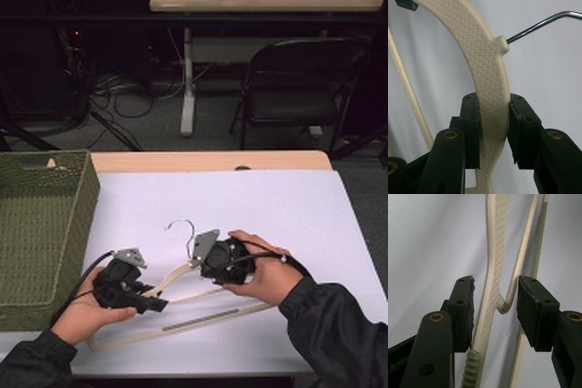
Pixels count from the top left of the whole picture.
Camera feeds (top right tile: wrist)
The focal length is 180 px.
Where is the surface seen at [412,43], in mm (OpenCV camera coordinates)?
(-74, -55, 175)

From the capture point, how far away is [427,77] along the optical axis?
17.5 cm

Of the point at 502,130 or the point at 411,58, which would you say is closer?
the point at 502,130

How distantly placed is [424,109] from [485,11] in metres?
0.139

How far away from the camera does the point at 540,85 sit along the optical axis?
227 millimetres

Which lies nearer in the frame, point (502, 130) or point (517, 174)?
point (502, 130)

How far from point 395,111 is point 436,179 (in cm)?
13.1

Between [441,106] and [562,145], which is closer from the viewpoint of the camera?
[562,145]

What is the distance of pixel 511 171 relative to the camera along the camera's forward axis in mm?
193

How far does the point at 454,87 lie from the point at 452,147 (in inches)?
4.98

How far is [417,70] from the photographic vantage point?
17.2cm

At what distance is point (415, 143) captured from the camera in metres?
0.162

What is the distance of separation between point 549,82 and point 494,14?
0.366 ft

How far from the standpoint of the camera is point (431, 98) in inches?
6.84

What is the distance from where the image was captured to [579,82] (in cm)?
25.4

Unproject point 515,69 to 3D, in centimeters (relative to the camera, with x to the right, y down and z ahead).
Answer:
(3.8, -3.4, 21.7)

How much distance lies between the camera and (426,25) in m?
0.183
